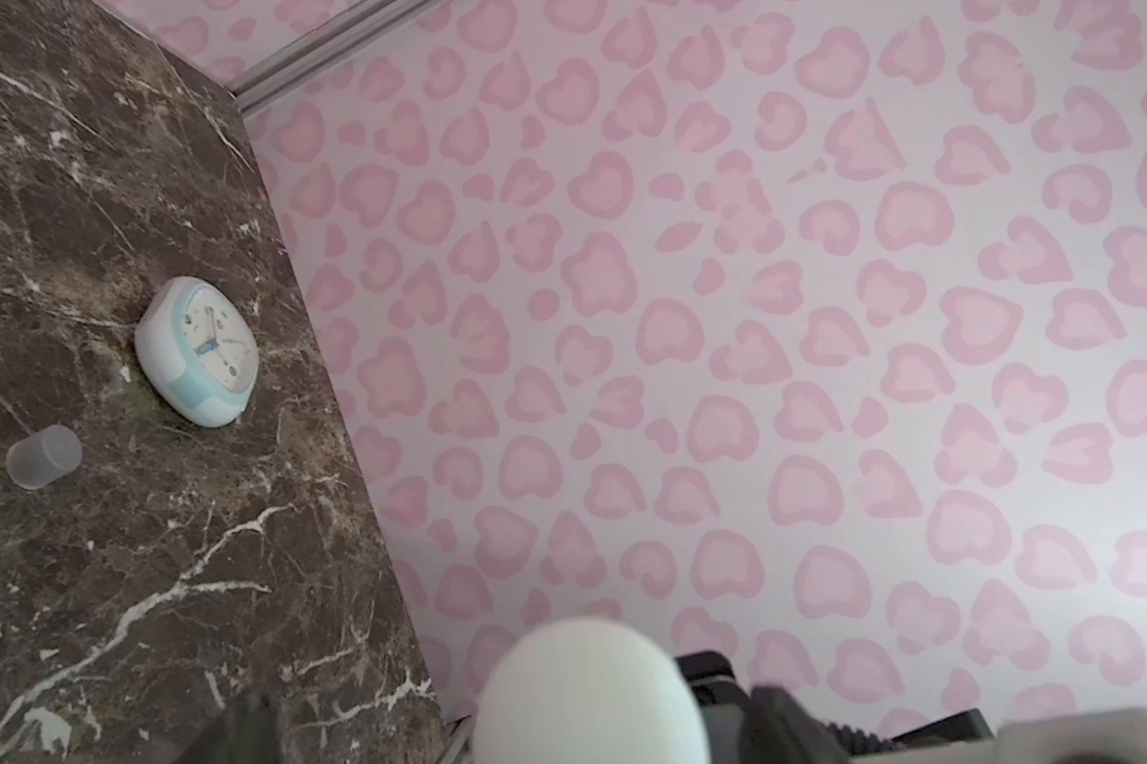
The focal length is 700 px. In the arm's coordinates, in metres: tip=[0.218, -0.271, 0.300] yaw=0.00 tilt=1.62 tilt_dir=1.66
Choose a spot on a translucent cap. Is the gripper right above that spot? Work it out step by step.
Translucent cap: at (42, 456)
Where the gripper would land: below the picture
Offset right in the picture ≈ -0.012 m
Offset up in the picture ≈ 0.252 m
Picture right, in the arm's axes = (cos(yaw), sin(yaw)) = (cos(0.00), sin(0.00)) = (1.000, 0.000)
Picture up, in the arm's axes = (-sin(yaw), cos(yaw)) = (0.000, 1.000)
Move = offset right × picture right + offset up × picture up = -0.012 × (1.000, 0.000) + 0.252 × (0.000, 1.000) = (-0.012, 0.252) m
New position = tip + move = (0.218, -0.271) + (-0.012, 0.252) = (0.206, -0.019) m
Distance to move = √((-0.012)² + 0.252²) = 0.252 m
Lined up (within 0.02 m)? 0.252 ≥ 0.02, so no
